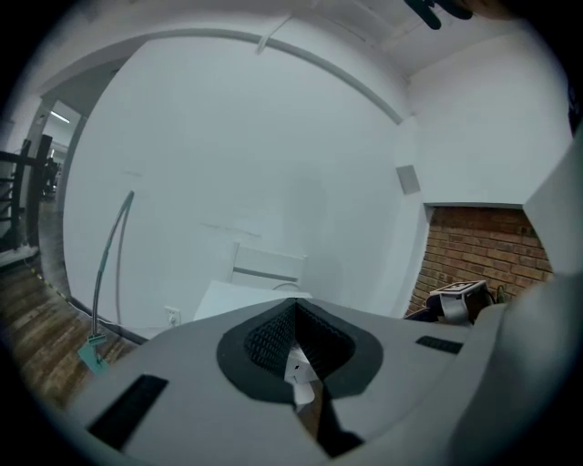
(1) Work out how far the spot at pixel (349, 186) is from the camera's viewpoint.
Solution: Approximately 28.6 inches.
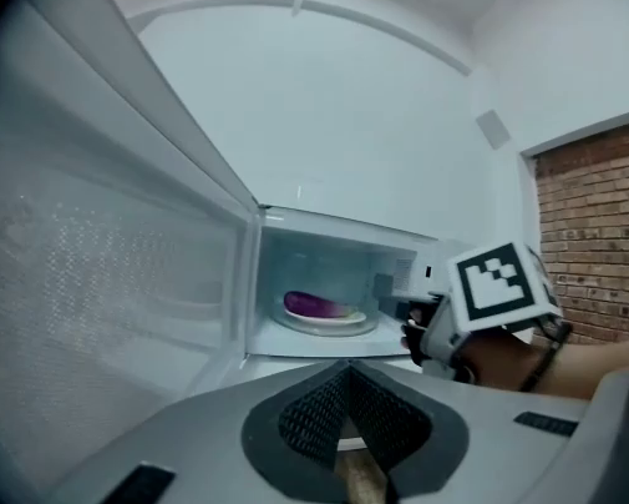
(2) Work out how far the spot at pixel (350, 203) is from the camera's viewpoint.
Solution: Approximately 25.5 inches.
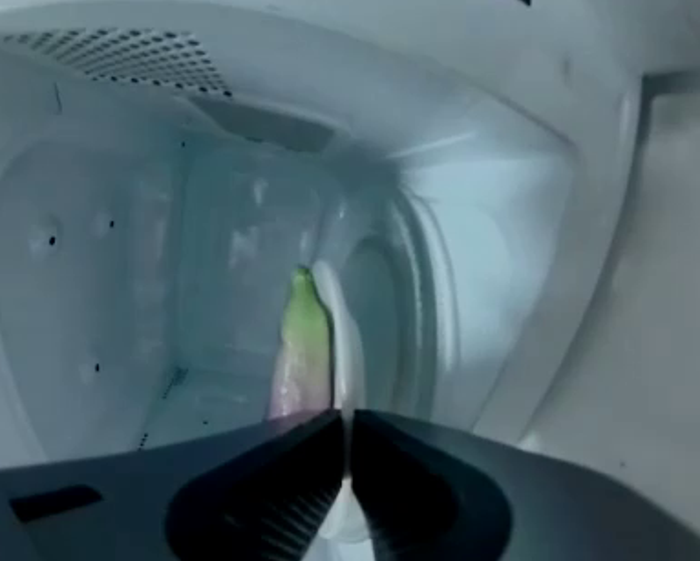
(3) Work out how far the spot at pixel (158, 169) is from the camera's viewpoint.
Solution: Approximately 8.5 inches.
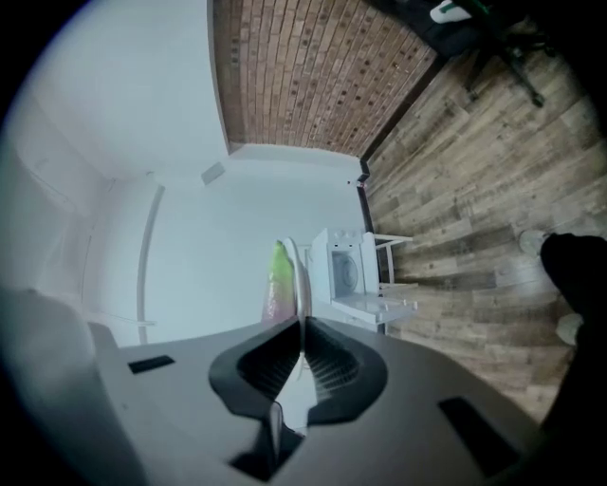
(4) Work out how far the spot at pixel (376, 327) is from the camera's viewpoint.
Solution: Approximately 43.1 inches.
